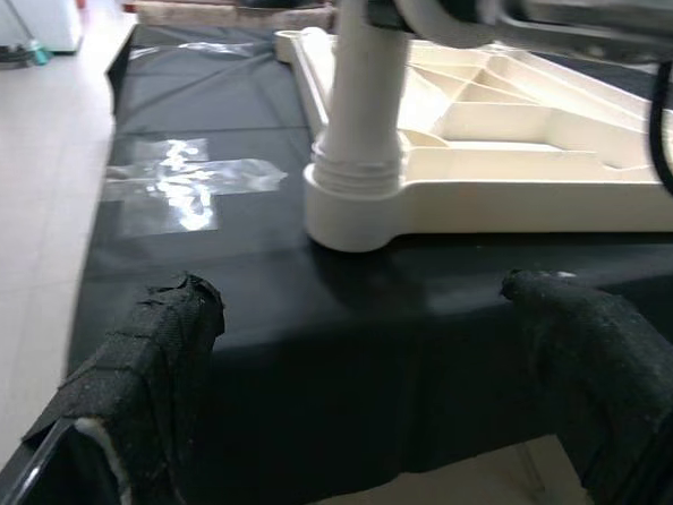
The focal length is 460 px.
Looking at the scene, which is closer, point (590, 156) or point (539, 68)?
point (590, 156)

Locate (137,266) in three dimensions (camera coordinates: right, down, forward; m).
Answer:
(-0.104, 0.007, 0.239)

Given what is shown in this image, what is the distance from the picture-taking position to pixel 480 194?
267 mm

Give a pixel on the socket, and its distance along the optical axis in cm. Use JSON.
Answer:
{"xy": [355, 205], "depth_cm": 24.5}

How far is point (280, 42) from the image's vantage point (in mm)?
610

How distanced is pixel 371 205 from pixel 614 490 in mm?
189

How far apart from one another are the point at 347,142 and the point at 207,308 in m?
0.159

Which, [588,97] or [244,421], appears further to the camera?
[588,97]

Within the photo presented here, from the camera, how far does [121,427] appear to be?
6.1cm

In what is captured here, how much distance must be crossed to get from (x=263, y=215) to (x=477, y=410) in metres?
0.170

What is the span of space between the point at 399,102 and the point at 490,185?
7.6 cm

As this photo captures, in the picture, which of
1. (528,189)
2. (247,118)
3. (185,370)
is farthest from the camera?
(247,118)

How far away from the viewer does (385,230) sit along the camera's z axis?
0.261 m

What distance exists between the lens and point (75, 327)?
0.203 meters

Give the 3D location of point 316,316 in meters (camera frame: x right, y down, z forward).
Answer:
(-0.009, 0.030, 0.217)

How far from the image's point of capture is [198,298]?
0.091 metres

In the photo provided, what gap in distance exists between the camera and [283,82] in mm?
550

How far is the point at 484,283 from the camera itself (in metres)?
0.246
